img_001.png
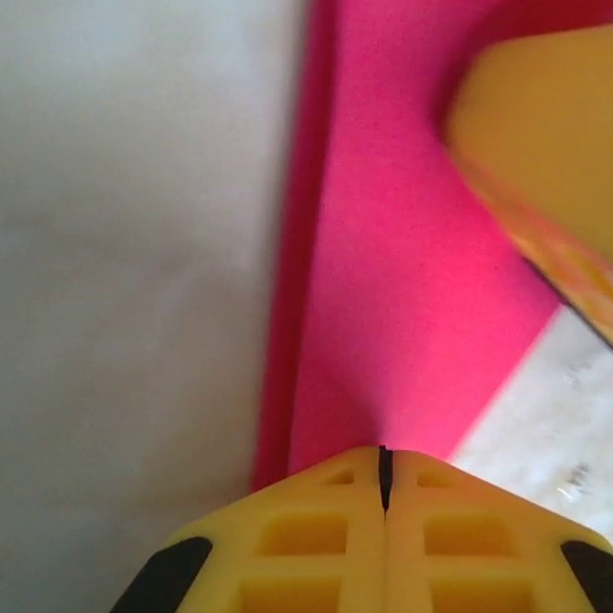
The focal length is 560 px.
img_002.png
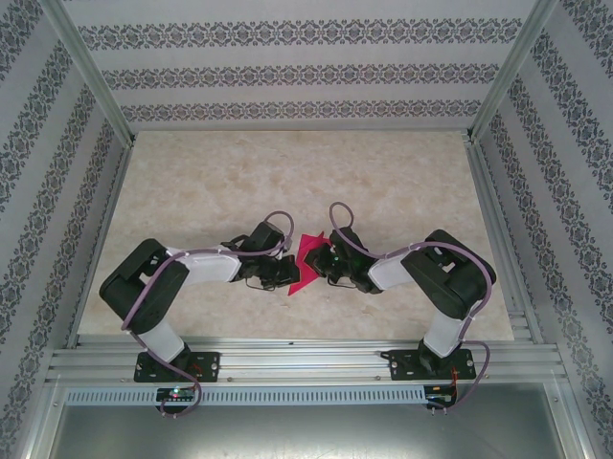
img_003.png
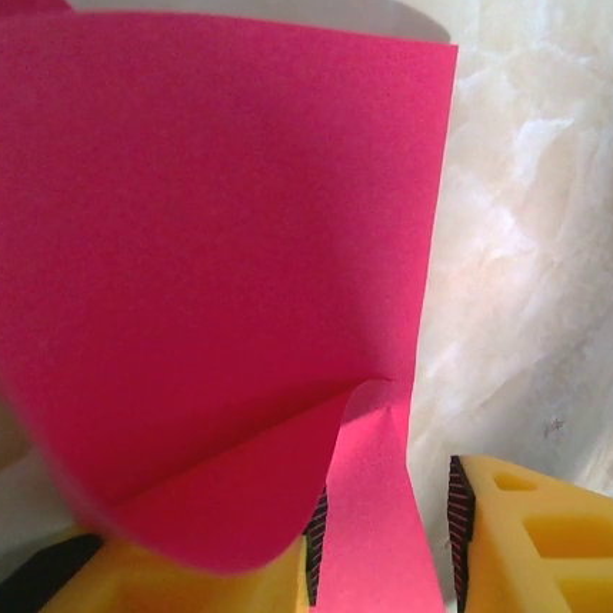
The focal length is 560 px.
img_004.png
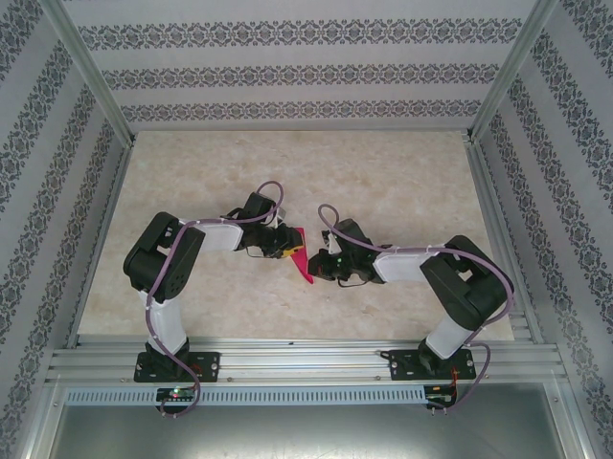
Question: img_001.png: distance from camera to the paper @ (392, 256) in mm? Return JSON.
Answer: {"estimate_mm": 86}

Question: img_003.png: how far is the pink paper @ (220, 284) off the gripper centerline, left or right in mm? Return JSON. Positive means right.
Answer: {"right_mm": -20}

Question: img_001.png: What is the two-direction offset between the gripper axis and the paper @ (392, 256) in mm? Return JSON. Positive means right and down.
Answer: {"right_mm": 1, "down_mm": -37}

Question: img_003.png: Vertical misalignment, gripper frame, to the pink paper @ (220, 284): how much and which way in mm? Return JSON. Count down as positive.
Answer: {"down_mm": -42}

